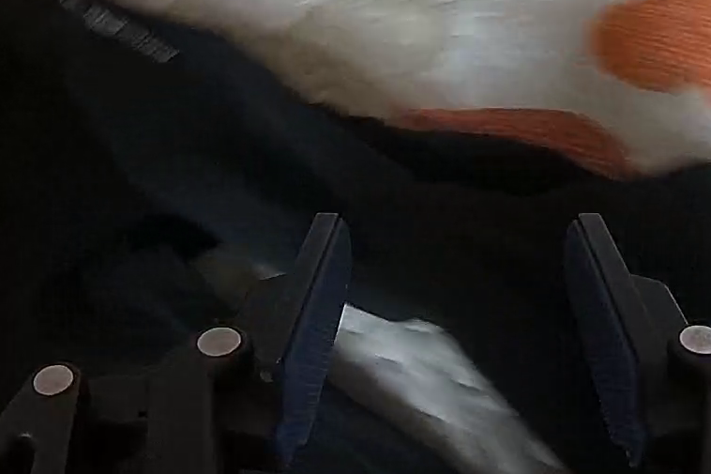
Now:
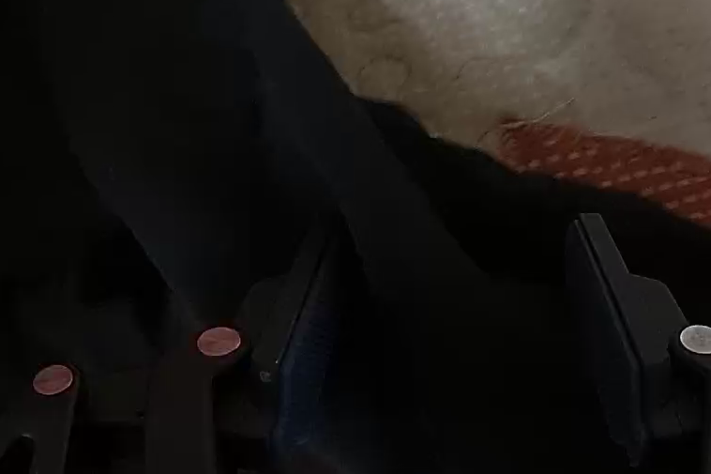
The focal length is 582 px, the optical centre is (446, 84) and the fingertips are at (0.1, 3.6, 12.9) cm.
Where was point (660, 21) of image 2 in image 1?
[509, 29]
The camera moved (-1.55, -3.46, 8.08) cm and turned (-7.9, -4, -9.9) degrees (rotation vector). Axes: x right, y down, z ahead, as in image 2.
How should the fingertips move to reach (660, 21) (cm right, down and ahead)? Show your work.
Same point in image 1: (509, 29)
Lens distortion: too large to triangulate
Depth by eye ≈ 18.1 cm
Right of the camera ≈ 7.0 cm
Down from the camera ≈ -2.1 cm
Offset = (right, down, depth) - fingertips = (7.0, -2.1, 18.1) - (0.1, 3.6, 12.9) = (6.9, -5.7, 5.2) cm
Between the fingers? no
